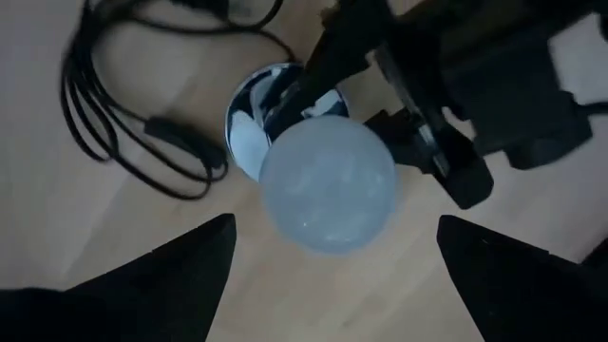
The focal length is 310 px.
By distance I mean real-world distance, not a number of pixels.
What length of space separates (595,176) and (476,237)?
1.087 feet

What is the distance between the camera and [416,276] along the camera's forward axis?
308mm

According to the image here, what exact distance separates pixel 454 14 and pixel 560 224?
1.000ft

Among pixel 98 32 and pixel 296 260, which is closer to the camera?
pixel 98 32

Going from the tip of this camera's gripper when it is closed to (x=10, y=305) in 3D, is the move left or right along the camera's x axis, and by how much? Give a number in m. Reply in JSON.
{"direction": "left", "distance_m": 0.045}

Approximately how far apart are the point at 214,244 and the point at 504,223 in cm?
32.0

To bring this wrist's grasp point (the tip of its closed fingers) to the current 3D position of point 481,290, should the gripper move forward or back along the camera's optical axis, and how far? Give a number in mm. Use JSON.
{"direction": "back", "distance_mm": 26}

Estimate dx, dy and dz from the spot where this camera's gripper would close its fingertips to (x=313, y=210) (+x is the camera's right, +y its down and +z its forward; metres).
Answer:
(-0.008, -0.004, 0.008)

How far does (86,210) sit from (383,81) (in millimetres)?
250

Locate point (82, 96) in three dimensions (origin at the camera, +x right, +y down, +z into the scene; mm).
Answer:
(-155, -53, 211)

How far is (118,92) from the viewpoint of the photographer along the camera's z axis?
217 mm

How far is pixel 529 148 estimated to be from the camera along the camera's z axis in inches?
4.81

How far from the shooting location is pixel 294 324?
11.74 inches

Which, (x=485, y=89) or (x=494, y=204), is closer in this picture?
(x=485, y=89)

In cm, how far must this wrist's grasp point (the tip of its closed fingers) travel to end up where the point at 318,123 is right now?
3.8

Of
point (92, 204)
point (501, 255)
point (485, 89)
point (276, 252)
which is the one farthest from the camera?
point (276, 252)

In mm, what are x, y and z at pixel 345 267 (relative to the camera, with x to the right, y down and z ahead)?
(36, 89, 291)

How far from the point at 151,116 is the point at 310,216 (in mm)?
169

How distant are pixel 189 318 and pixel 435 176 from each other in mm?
161

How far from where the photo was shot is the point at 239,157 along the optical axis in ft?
0.77

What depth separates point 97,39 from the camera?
0.20 m

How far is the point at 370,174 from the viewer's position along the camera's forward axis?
115 millimetres

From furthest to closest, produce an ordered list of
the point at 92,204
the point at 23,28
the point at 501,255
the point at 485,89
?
the point at 92,204
the point at 23,28
the point at 485,89
the point at 501,255

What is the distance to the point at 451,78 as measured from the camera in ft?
0.36

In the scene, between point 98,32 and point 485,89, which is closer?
point 485,89

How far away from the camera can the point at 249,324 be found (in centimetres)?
29.1

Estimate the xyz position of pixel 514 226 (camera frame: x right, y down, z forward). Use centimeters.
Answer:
(21.3, 5.5, 31.4)
